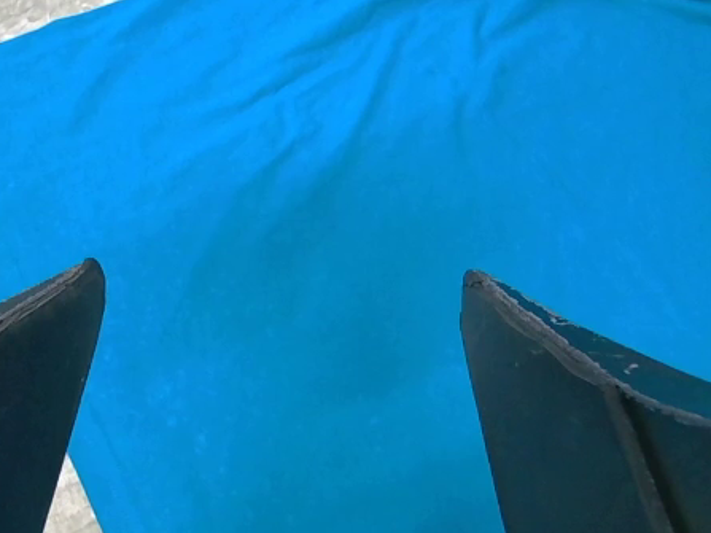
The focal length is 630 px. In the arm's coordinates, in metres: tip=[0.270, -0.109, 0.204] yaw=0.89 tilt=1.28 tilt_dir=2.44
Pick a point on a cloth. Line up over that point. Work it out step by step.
Cloth: at (541, 83)
Where the gripper would land: (269, 382)
Offset right in the image ≈ 0.168 m
Offset up in the image ≈ 0.189 m
Image right, in the arm's axes = (cos(yaw), sin(yaw)) = (cos(0.89), sin(0.89)) = (0.629, 0.777)
Image up, in the arm's axes = (-sin(yaw), cos(yaw)) = (-0.777, 0.629)
Move = offset right · image right + offset up · image up = 0.168 · (0.629, 0.777) + 0.189 · (-0.777, 0.629) = (-0.041, 0.249) m
New position = tip + move = (0.270, -0.109) + (-0.041, 0.249) = (0.229, 0.140) m
Distance to move = √((-0.041)² + 0.249²) = 0.252 m
Lined up already (within 0.02 m)? 0.252 ≥ 0.02, so no
